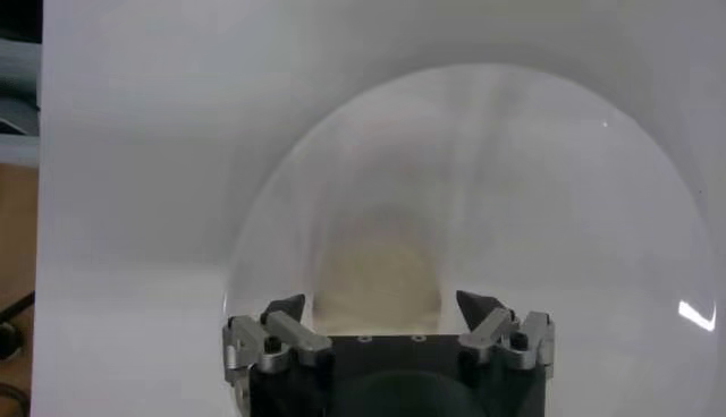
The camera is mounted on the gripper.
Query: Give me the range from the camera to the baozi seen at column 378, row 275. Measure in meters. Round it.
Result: about 0.24 m
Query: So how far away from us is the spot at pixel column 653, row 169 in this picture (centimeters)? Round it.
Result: about 24 cm
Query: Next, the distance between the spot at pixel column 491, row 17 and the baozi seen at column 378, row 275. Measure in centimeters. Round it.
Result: about 19 cm
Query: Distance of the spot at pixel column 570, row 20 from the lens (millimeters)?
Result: about 252 mm
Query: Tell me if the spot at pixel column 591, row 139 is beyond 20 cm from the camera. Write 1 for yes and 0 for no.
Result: 1
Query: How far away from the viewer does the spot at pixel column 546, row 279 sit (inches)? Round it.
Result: about 10 in
